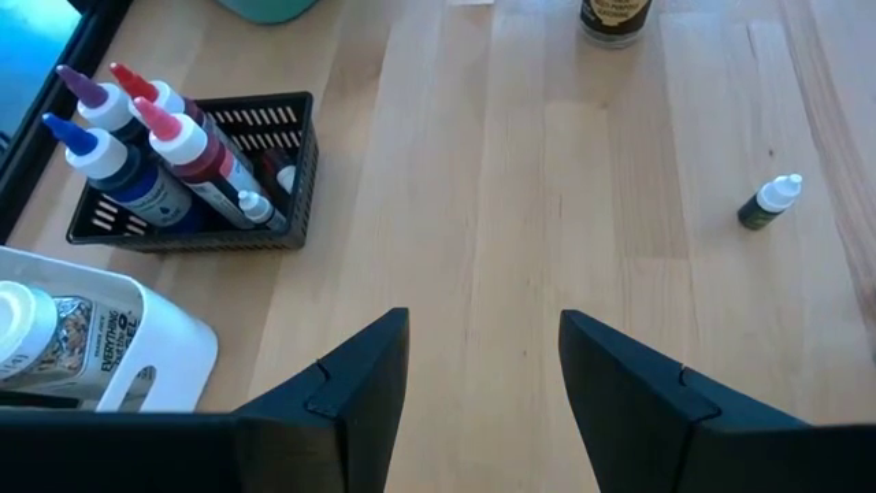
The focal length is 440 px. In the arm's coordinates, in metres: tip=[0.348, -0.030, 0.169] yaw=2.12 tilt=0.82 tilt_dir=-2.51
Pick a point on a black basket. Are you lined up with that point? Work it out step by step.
Black basket: at (266, 122)
Spot straight below the gripper: (487, 413)
Error right in the image ≈ -0.155 m
Error up in the image ≈ 0.201 m
Image right, in the arm's axes = (cos(yaw), sin(yaw)) = (cos(2.12), sin(2.12)) = (-0.522, 0.853)
Image up, in the arm's axes = (-sin(yaw), cos(yaw)) = (-0.853, -0.522)
Move = error right × image right + error up × image up = -0.155 × (-0.522, 0.853) + 0.201 × (-0.853, -0.522) = (-0.091, -0.237) m
Target = tip + move = (0.348, -0.030) + (-0.091, -0.237) = (0.257, -0.267) m
Distance to move = √((-0.091)² + (-0.237)²) = 0.254 m
Lined up (within 0.02 m)? 0.254 ≥ 0.02, so no
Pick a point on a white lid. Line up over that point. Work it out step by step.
White lid: at (29, 312)
Spot straight below the gripper: (487, 413)
Error right in the image ≈ -0.199 m
Error up in the image ≈ 0.031 m
Image right, in the arm's axes = (cos(yaw), sin(yaw)) = (cos(2.12), sin(2.12)) = (-0.522, 0.853)
Image up, in the arm's axes = (-sin(yaw), cos(yaw)) = (-0.853, -0.522)
Move = error right × image right + error up × image up = -0.199 × (-0.522, 0.853) + 0.031 × (-0.853, -0.522) = (0.077, -0.186) m
Target = tip + move = (0.348, -0.030) + (0.077, -0.186) = (0.425, -0.216) m
Distance to move = √(0.077² + (-0.186)²) = 0.201 m
Lined up already (within 0.02 m)? 0.201 ≥ 0.02, so no
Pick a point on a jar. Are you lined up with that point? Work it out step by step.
Jar: at (65, 333)
Spot straight below the gripper: (487, 413)
Error right in the image ≈ -0.198 m
Error up in the image ≈ 0.026 m
Image right, in the arm's axes = (cos(yaw), sin(yaw)) = (cos(2.12), sin(2.12)) = (-0.522, 0.853)
Image up, in the arm's axes = (-sin(yaw), cos(yaw)) = (-0.853, -0.522)
Move = error right × image right + error up × image up = -0.198 × (-0.522, 0.853) + 0.026 × (-0.853, -0.522) = (0.081, -0.182) m
Target = tip + move = (0.348, -0.030) + (0.081, -0.182) = (0.429, -0.212) m
Distance to move = √(0.081² + (-0.182)²) = 0.199 m
Lined up (within 0.02 m)? 0.199 ≥ 0.02, so no
